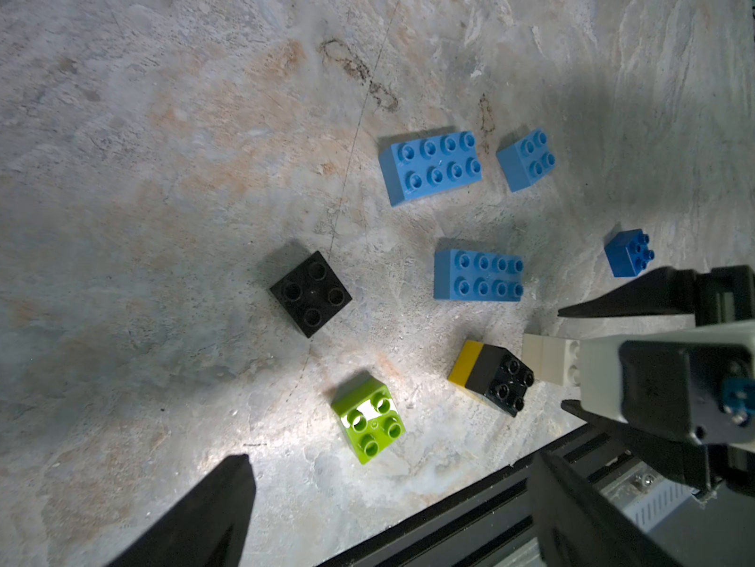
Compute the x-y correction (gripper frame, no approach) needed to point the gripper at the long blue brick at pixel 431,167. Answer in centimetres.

Right: 2.6cm, then up: 6.1cm

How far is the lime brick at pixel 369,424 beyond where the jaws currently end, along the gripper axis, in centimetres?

About 6.7cm

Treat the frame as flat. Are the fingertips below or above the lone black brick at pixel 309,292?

Below

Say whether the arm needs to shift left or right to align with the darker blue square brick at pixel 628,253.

Right

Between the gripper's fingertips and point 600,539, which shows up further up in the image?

The gripper's fingertips

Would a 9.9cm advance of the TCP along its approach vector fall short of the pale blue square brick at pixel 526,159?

Yes

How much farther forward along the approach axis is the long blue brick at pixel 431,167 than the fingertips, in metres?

About 0.148m

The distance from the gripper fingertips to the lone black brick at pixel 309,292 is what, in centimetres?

About 9.6cm

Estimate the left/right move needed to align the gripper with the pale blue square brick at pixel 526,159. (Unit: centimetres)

Right: 10.3cm

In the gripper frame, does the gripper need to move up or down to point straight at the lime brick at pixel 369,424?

Down

